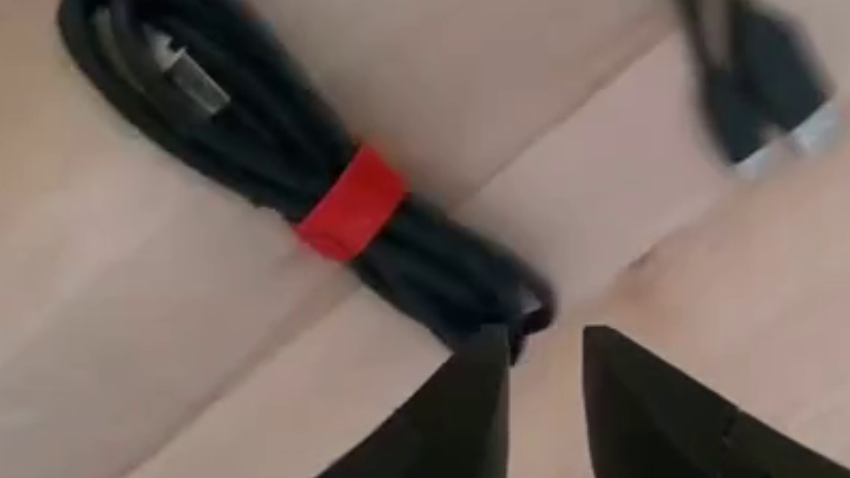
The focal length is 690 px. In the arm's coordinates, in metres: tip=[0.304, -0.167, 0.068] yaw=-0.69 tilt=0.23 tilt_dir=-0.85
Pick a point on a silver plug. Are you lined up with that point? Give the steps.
Silver plug: pixel (761, 86)
Where the gripper would land: (456, 199)
Gap right in the picture ≈ 0.078 m
Gap up in the picture ≈ 0.029 m
Picture right, in the arm's axes = (cos(yaw), sin(yaw)) = (cos(-0.69), sin(-0.69)) = (0.771, -0.637)
Picture up, in the arm's axes = (-sin(yaw), cos(yaw)) = (0.637, 0.771)
Move = gap right × picture right + gap up × picture up = 0.078 × (0.771, -0.637) + 0.029 × (0.637, 0.771) = (0.079, -0.027) m
Goal = tip + move = (0.304, -0.167) + (0.079, -0.027) = (0.383, -0.194) m
Distance to move = √(0.079² + (-0.027)²) = 0.083 m
Lined up (within 0.02 m)? 0.083 ≥ 0.02, so no
